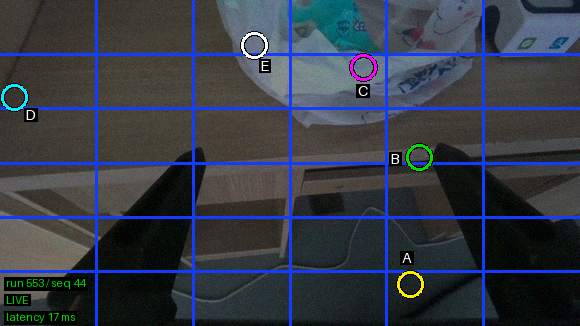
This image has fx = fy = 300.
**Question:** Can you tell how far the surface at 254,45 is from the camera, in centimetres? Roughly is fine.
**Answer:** Close to 29 centimetres.

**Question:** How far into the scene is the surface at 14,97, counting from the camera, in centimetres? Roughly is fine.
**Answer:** I'd estimate 30 centimetres.

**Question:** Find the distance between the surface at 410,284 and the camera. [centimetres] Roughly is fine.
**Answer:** Estimated at 92 centimetres.

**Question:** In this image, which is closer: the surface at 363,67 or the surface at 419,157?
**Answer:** Looks like the surface at 363,67.

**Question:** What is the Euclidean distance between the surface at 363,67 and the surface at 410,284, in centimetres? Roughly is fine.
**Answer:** I get 85 centimetres.

